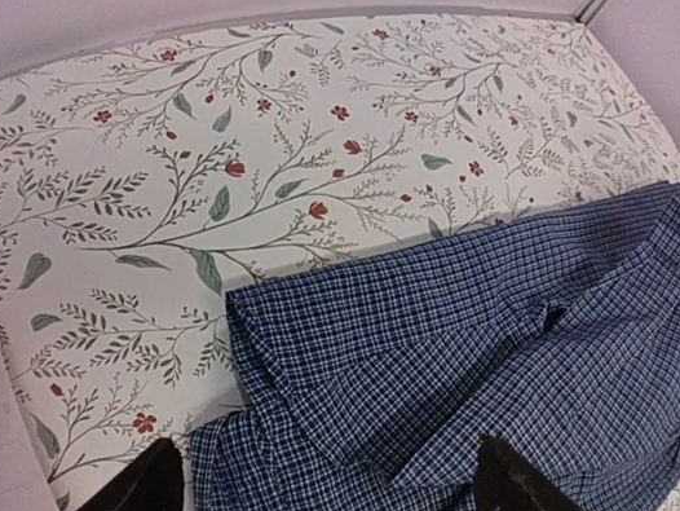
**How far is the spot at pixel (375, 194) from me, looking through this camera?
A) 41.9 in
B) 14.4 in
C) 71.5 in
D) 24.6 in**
B) 14.4 in

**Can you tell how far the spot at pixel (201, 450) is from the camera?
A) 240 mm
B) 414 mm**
A) 240 mm

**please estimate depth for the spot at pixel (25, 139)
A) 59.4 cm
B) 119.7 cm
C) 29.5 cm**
C) 29.5 cm

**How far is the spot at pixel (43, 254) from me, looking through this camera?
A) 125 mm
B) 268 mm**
B) 268 mm

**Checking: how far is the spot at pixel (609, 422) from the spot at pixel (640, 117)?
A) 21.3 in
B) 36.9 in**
A) 21.3 in

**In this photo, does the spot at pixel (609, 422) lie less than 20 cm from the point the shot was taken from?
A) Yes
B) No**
B) No

